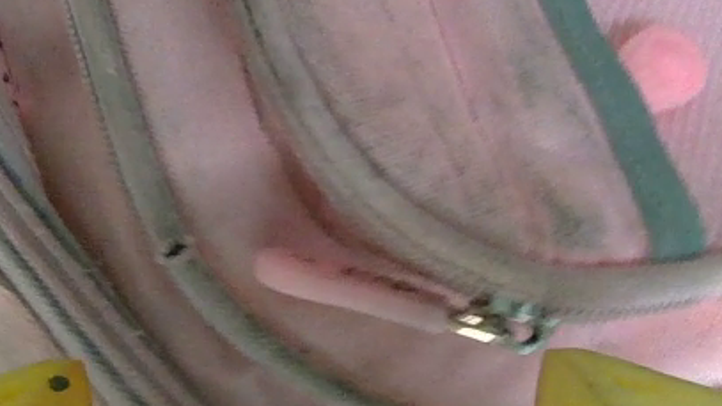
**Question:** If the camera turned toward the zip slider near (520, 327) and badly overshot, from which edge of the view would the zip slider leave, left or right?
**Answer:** left

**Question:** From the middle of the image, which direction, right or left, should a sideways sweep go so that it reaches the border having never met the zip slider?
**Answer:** left

